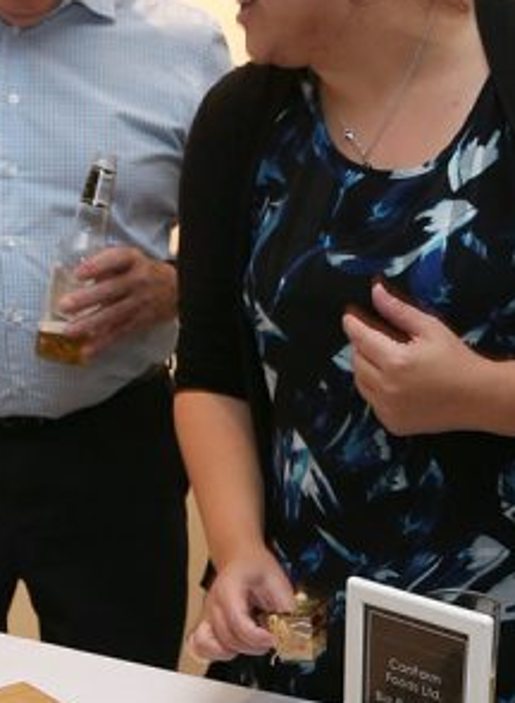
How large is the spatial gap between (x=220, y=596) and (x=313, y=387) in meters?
0.23

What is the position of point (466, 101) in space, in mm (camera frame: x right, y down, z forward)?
(191, -229, 1389)

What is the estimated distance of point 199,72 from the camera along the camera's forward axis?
208cm

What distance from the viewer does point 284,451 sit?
4.82 feet

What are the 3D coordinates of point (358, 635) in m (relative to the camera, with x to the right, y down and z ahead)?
(0.08, 0.22, 1.10)

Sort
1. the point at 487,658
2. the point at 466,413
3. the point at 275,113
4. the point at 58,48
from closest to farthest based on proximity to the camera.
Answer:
the point at 487,658, the point at 466,413, the point at 275,113, the point at 58,48

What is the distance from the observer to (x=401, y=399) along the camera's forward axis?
126cm

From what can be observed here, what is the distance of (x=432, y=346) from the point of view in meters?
1.25

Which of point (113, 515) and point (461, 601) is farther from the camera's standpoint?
point (113, 515)

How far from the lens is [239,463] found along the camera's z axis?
1.53 metres

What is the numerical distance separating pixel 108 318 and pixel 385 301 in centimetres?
61

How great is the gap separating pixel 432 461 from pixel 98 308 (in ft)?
1.80

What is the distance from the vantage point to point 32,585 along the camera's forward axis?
2034mm

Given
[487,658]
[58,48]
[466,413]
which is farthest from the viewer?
[58,48]

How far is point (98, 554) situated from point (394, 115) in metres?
0.87

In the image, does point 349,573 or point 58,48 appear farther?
point 58,48

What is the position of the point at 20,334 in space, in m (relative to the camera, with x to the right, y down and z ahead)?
(-0.32, -0.02, 1.95)

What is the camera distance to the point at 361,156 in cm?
142

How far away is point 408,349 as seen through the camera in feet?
4.08

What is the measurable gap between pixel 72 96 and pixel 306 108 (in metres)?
0.61

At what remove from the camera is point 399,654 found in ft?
3.49

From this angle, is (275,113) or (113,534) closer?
(275,113)

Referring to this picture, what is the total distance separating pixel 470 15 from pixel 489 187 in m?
0.19
